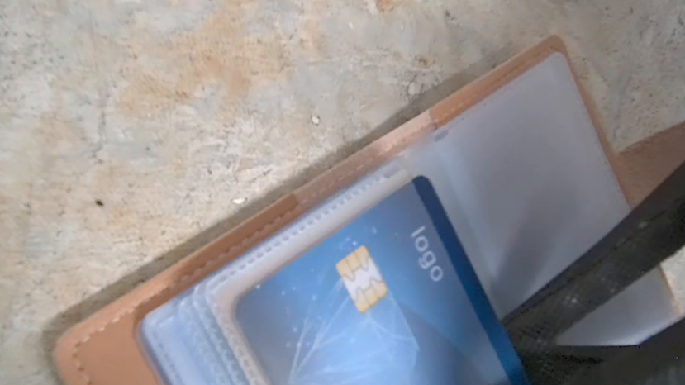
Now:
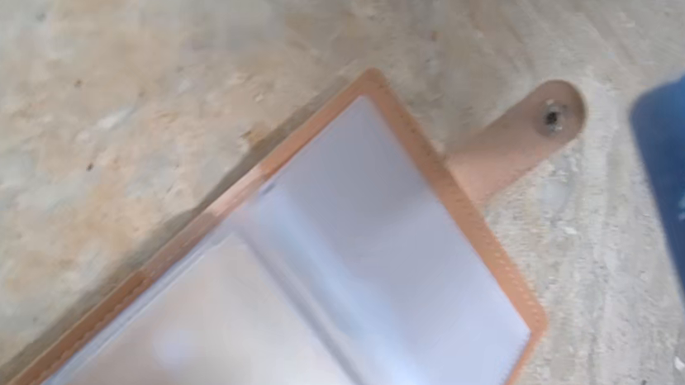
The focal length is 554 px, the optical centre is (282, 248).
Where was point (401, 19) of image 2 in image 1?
out of view
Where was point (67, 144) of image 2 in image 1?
out of view
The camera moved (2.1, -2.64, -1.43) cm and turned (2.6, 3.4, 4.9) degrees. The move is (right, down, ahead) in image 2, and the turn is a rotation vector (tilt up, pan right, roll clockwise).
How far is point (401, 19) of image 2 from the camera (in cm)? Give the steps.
Match in image 1: out of view, so can't triangulate
Estimated depth ≈ 20.6 cm
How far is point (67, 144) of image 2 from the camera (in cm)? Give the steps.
Match in image 1: out of view, so can't triangulate
Estimated depth ≈ 13.9 cm
